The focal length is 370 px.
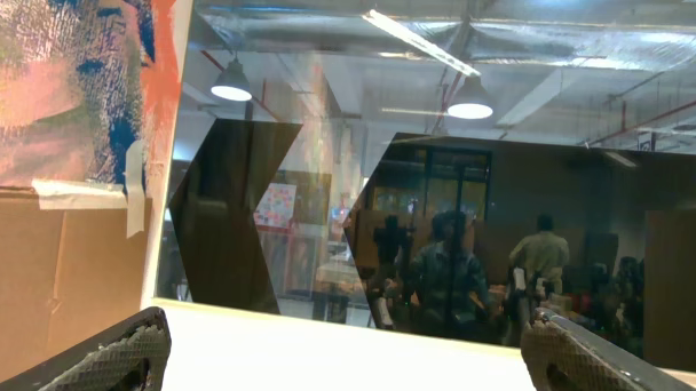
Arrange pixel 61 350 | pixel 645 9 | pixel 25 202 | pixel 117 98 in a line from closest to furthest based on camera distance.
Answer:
pixel 25 202
pixel 61 350
pixel 117 98
pixel 645 9

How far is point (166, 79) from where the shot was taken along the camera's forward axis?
0.81 m

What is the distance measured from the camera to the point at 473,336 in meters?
0.75

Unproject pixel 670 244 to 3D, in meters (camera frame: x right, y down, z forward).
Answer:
(0.630, 0.095, 0.727)

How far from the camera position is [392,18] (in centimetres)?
78.7

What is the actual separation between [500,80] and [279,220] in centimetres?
55.1

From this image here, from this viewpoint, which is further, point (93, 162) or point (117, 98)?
point (117, 98)

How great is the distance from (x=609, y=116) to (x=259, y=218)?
0.76m

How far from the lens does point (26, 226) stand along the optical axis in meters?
0.53

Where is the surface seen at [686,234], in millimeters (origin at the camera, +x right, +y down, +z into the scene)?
(660, 77, 726)

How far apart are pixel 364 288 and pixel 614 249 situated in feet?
1.65

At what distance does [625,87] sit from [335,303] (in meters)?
0.74

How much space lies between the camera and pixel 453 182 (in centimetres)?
77.6

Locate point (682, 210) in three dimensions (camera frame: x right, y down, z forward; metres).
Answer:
(0.658, 0.031, 0.731)

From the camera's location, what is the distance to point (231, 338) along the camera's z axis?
2.394 feet

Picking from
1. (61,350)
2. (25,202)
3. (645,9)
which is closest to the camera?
(25,202)

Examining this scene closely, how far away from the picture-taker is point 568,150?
759mm

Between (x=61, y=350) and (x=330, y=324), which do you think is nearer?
(x=61, y=350)

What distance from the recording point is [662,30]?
0.74m

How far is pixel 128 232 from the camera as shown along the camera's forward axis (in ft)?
2.39

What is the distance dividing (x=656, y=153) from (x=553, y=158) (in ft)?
0.65

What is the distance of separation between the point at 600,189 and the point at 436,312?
1.356 feet
